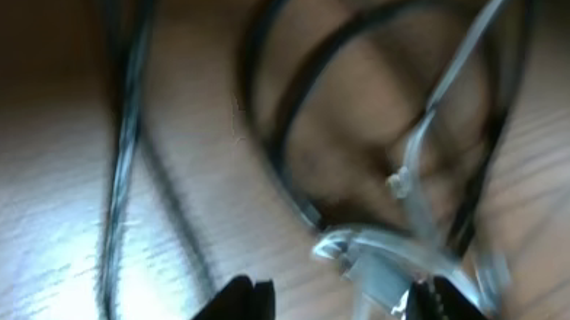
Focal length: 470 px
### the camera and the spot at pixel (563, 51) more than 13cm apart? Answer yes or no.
Yes.

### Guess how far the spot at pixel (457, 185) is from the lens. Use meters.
0.199m.

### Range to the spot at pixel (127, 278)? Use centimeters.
14.9cm.

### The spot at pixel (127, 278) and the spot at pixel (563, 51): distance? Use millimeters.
205mm.

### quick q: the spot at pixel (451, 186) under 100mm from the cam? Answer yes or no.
No.

